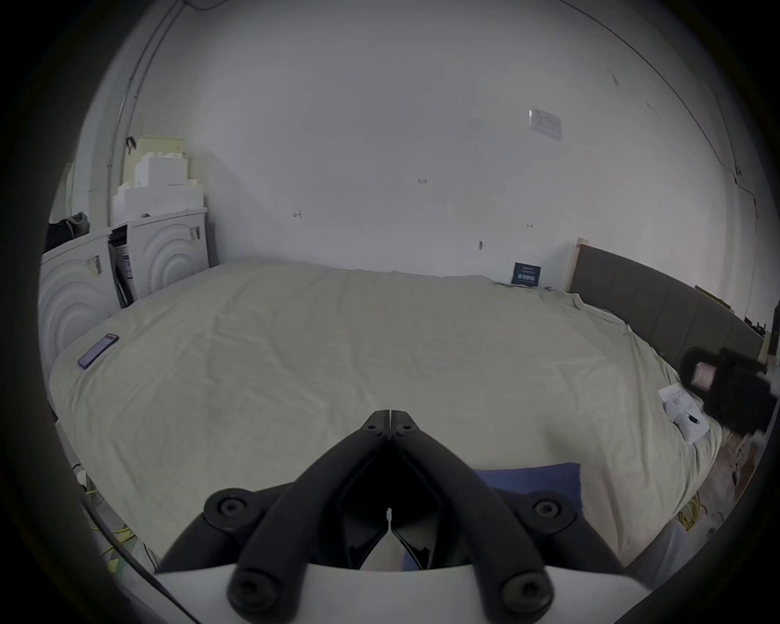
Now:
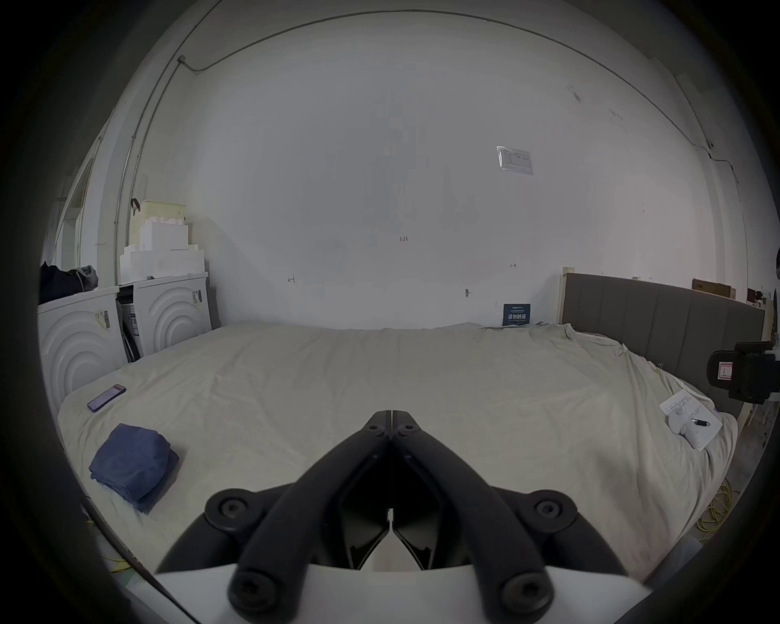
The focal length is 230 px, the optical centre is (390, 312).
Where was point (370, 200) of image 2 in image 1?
[390, 138]
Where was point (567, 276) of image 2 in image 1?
[580, 247]
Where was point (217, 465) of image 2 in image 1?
[225, 418]
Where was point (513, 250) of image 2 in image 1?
[532, 210]
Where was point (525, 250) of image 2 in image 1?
[544, 213]
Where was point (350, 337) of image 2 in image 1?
[360, 277]
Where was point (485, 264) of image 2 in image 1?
[502, 219]
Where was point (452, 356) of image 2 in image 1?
[467, 306]
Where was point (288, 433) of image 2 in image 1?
[305, 376]
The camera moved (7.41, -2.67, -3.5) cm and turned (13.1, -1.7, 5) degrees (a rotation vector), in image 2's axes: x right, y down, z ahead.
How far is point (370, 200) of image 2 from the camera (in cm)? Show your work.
In image 1: (390, 138)
Lens distortion: too large to triangulate
Estimated depth ≈ 112.6 cm
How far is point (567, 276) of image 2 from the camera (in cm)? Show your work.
In image 1: (580, 247)
Lens distortion: too large to triangulate
Estimated depth ≈ 103.2 cm
